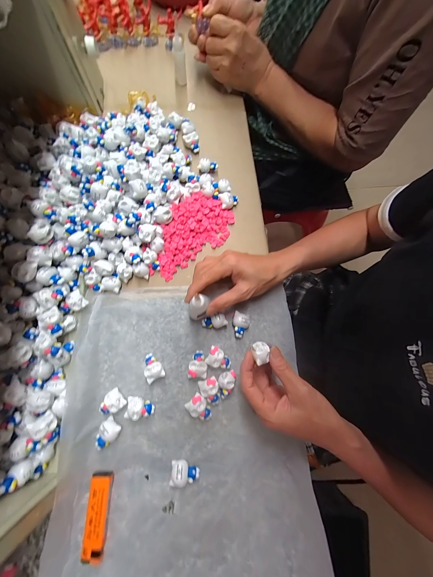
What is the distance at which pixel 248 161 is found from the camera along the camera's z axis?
0.405 meters

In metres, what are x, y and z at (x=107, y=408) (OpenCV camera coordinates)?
(-0.139, 0.153, 0.284)

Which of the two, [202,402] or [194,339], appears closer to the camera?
[202,402]

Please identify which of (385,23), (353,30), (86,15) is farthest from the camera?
(86,15)

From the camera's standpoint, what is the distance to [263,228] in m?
0.377

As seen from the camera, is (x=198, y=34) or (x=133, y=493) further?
(x=198, y=34)

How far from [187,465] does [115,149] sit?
0.463 meters

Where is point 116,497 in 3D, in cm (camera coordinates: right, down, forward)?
(-12.0, 25.1, 26.7)

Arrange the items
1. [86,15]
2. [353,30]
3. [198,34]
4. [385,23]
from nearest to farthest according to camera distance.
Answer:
[385,23] → [353,30] → [198,34] → [86,15]

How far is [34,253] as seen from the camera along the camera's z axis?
27.9cm

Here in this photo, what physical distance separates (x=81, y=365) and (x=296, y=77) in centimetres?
58.5

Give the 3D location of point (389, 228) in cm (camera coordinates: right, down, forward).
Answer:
(23.5, -8.1, 30.2)

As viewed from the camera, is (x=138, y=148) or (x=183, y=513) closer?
(x=183, y=513)

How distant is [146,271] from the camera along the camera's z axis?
1.087 feet

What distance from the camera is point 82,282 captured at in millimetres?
326

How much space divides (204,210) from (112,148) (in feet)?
0.567

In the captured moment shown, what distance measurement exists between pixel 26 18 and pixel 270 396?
57.5 centimetres

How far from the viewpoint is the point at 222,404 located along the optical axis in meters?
0.306

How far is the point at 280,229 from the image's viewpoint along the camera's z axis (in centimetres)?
110.8

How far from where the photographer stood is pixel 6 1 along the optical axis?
188 millimetres

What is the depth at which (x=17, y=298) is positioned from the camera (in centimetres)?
27.6

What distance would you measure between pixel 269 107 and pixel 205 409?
0.536 m

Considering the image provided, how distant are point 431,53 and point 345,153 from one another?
0.135 meters
